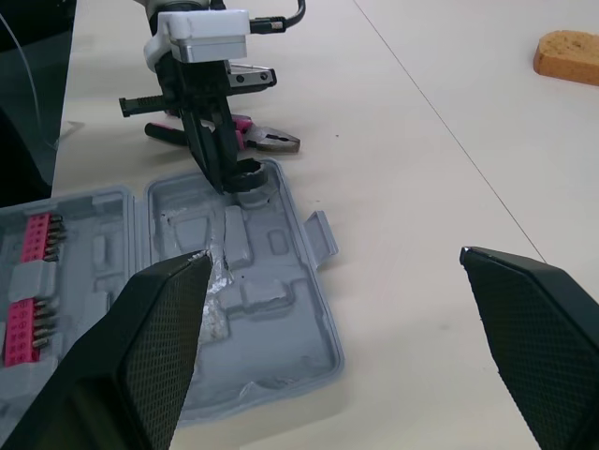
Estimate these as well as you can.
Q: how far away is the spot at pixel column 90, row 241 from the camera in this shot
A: The camera is 29.2 cm from the spot at pixel column 90, row 241.
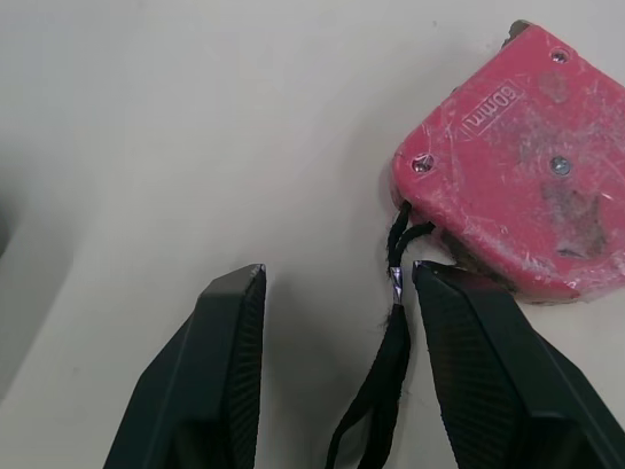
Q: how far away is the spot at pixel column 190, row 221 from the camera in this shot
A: The camera is 11.3 cm from the spot at pixel column 190, row 221.
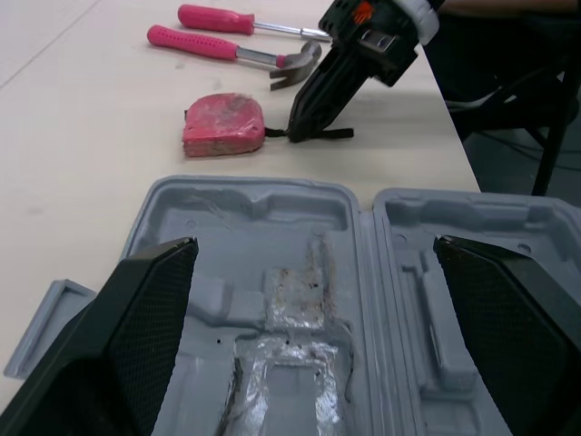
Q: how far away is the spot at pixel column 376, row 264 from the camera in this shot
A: The camera is 18.3 cm from the spot at pixel column 376, row 264.
